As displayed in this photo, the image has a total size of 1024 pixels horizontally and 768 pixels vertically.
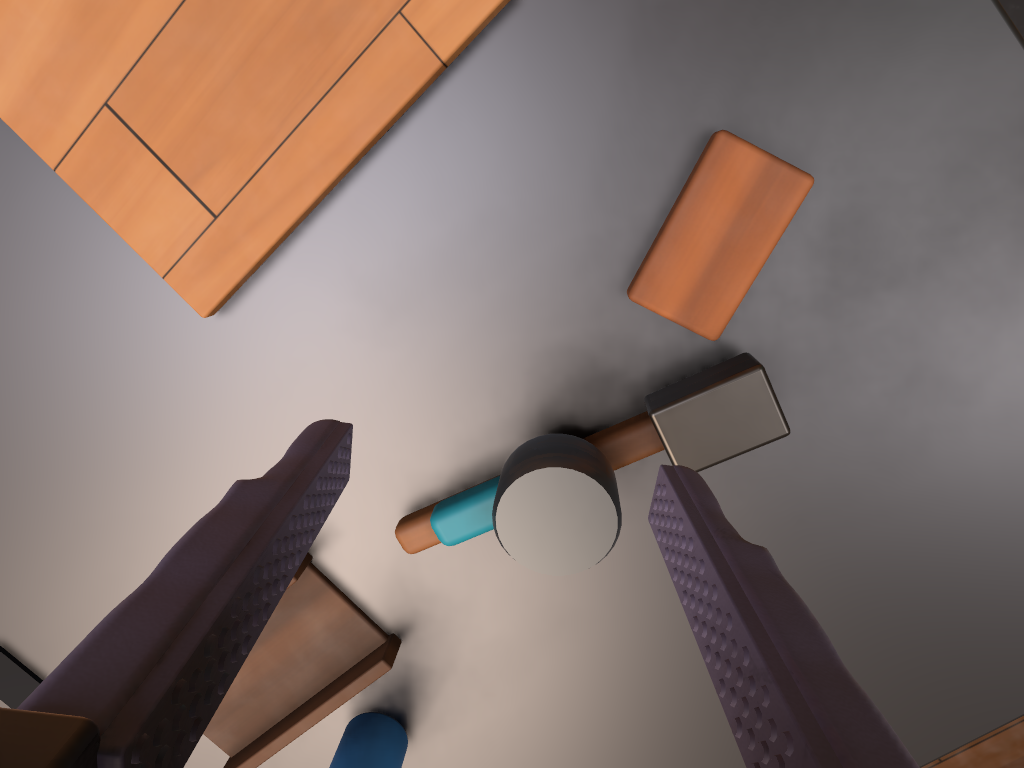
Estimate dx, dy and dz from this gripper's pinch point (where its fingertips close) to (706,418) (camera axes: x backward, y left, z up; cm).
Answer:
(-24.6, -13.1, 0.1)

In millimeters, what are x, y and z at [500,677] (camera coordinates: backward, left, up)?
(-549, 10, -259)

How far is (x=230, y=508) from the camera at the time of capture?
0.115 m

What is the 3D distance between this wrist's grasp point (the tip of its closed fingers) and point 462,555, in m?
0.371

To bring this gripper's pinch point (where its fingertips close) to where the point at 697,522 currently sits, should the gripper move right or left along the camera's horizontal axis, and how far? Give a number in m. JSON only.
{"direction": "right", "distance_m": 0.043}

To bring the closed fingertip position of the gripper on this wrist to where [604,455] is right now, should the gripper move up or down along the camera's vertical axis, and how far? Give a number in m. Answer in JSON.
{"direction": "down", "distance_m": 0.026}

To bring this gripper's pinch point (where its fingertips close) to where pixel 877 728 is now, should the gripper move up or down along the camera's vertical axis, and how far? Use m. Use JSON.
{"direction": "down", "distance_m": 0.024}

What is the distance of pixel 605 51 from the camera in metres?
0.397

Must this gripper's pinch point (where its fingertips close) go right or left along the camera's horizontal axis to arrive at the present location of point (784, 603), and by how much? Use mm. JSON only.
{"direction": "right", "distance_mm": 50}

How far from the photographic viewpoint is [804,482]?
0.471 metres

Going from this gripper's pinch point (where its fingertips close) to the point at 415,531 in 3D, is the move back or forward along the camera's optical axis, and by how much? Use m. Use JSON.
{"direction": "forward", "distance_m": 0.317}

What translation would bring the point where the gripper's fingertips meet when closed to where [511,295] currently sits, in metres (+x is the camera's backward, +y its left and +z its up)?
(-0.282, -0.002, 0.087)

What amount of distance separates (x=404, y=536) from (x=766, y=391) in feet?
0.937

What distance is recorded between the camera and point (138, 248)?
1.465 feet

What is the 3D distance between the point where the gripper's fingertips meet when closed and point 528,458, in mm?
239

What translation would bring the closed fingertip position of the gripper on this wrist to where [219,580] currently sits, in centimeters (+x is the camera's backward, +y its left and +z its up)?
(7.0, 4.3, -0.7)

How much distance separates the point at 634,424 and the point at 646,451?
0.021 meters

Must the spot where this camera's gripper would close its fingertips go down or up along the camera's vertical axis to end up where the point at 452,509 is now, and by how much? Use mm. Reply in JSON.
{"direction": "down", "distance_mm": 71}

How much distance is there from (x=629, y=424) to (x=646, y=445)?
0.019m

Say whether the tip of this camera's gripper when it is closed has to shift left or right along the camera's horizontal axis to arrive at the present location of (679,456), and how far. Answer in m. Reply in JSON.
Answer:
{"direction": "right", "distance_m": 0.116}
